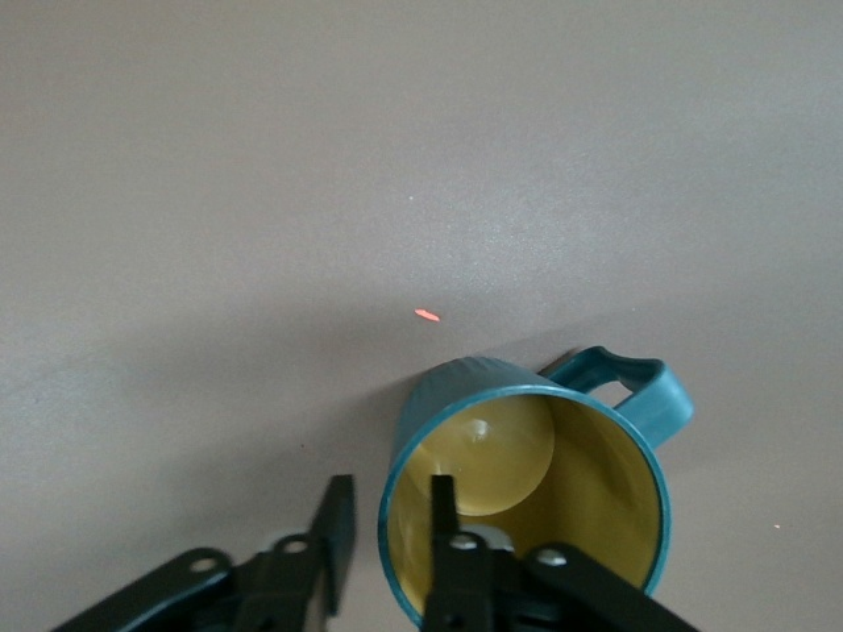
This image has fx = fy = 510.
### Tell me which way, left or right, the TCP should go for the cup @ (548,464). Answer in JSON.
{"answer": "right"}

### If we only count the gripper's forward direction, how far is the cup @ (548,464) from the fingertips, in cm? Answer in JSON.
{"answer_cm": 6.3}

